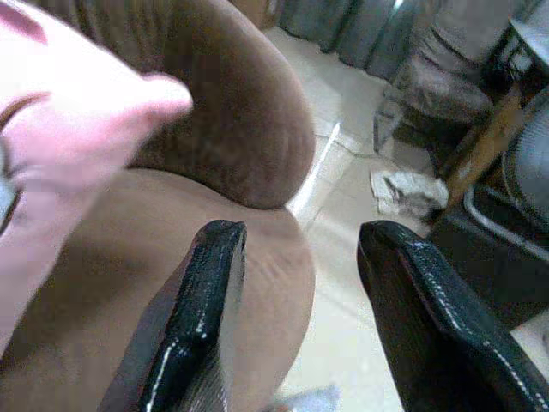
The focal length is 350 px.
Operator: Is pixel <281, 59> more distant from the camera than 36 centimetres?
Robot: Yes.
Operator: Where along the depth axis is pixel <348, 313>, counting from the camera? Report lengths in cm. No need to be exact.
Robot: Roughly 100 centimetres from the viewpoint.
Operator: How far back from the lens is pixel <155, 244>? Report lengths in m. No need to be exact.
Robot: Its depth is about 0.55 metres.
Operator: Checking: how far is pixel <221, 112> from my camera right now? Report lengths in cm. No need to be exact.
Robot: Close to 62 centimetres.
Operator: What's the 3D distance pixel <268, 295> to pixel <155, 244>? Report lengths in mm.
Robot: Best guess: 195 millimetres.
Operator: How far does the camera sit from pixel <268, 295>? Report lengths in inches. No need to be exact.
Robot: It's roughly 22 inches from the lens.
